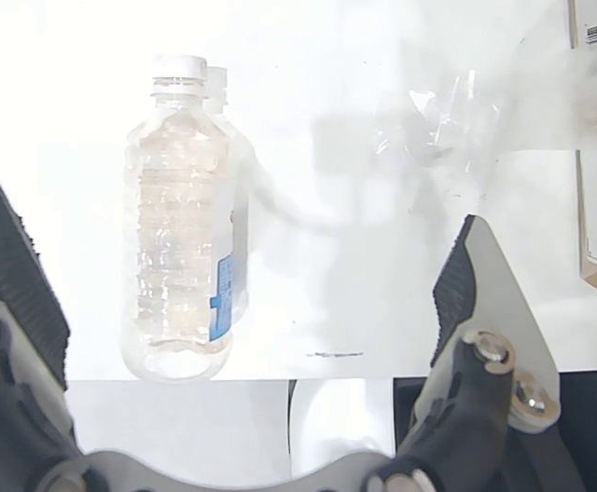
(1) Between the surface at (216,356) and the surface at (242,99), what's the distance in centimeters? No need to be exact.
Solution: 15
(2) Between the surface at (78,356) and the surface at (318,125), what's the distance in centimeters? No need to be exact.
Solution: 24
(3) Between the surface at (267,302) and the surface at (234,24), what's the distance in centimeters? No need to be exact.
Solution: 18
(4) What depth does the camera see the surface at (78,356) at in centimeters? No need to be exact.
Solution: 32
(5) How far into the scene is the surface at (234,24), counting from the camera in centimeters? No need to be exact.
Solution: 25
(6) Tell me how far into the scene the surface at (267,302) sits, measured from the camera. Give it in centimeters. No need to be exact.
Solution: 31
